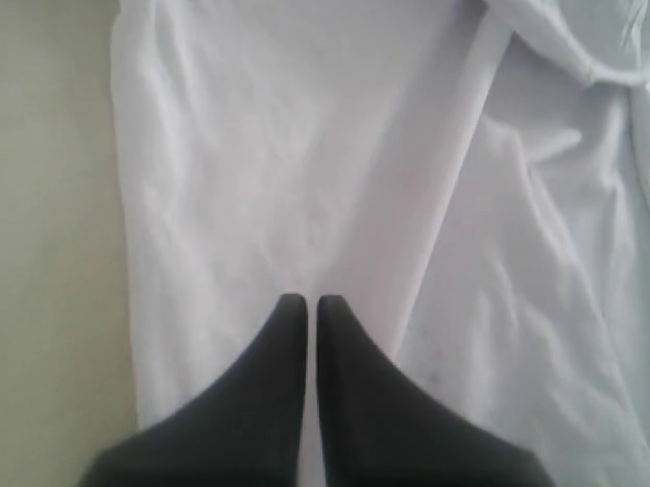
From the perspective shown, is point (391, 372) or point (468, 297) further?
point (468, 297)

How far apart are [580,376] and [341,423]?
0.751 ft

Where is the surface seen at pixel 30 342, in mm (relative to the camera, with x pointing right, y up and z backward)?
(-96, -32, -171)

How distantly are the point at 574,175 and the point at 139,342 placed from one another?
23.0cm

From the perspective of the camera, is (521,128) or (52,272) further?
(521,128)

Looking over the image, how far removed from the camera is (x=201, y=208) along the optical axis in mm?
198

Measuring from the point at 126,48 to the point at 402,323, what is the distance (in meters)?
0.156

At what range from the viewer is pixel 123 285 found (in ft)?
0.602

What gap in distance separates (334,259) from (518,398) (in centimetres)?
10.8

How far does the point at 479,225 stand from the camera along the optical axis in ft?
0.809

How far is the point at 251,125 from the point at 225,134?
12 millimetres

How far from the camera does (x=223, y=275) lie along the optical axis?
0.651ft

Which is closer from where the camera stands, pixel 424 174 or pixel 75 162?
pixel 75 162

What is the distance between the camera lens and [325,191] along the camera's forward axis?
8.66 inches

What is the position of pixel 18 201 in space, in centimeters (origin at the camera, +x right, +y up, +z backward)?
(-10.4, 1.4, -17.5)

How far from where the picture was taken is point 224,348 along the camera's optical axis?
195 mm

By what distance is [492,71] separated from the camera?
262 mm

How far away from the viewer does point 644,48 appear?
1.027 feet

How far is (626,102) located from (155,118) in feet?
0.867

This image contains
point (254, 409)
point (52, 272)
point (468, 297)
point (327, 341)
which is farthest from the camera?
point (468, 297)

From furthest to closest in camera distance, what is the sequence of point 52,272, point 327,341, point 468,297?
1. point 468,297
2. point 52,272
3. point 327,341

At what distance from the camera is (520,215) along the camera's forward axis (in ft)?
0.843

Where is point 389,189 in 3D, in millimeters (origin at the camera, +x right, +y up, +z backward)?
(29, 25, -231)
